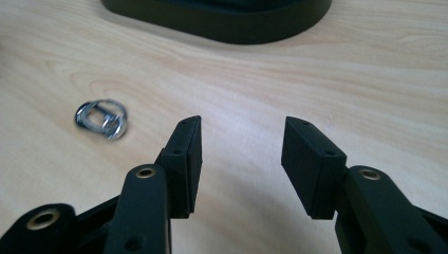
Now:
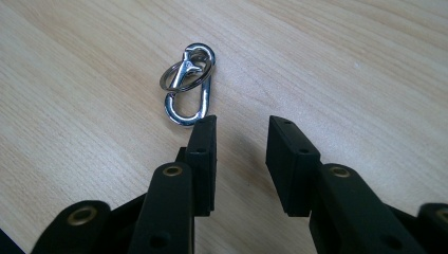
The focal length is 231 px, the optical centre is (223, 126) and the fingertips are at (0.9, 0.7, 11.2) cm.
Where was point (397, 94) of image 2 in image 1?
[369, 148]
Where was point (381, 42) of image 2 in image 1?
[345, 107]
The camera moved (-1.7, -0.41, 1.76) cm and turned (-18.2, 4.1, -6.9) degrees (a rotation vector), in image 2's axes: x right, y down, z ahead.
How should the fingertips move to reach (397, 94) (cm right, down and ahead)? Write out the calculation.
Match in image 1: (369, 148)
Lens distortion: small
Without the rotation = (369, 148) rotated by (18.2, -4.1, 6.9) degrees = (349, 91)
Disparity in x = 349 - 397 = -48 px
Pixels from centre = 349 - 223 = 126 px
Depth = (focal length * move right - pixels from centre * move ahead) / disparity = (231 * (-1.7) - 126 * 1.76) / (-48) = (-392.7 - 221.76) / (-48) = -614.46 / (-48) = 12.8 cm
Right of the camera ≈ 9.8 cm
Down from the camera ≈ -1.8 cm
From the fingertips = (right, down, depth) - fingertips = (9.8, -1.8, 12.8) - (0.9, 0.7, 11.2) = (8.9, -2.5, 1.6) cm
Is that point where the fingertips would close? no
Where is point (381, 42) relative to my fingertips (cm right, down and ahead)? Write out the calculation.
Match in image 1: (345, 107)
Lens distortion: small
Without the rotation = (345, 107) rotated by (18.2, -4.1, 6.9) degrees = (338, 46)
Disparity in x = 338 - 381 = -43 px
Pixels from centre = 338 - 223 = 115 px
Depth = (focal length * move right - pixels from centre * move ahead) / disparity = (231 * (-1.7) - 115 * 1.76) / (-43) = (-392.7 - 202.4) / (-43) = -595.1 / (-43) = 13.8 cm
Right of the camera ≈ 9.6 cm
Down from the camera ≈ -5.1 cm
From the fingertips = (right, down, depth) - fingertips = (9.6, -5.1, 13.8) - (0.9, 0.7, 11.2) = (8.7, -5.8, 2.6) cm
Is that point where the fingertips would close? no
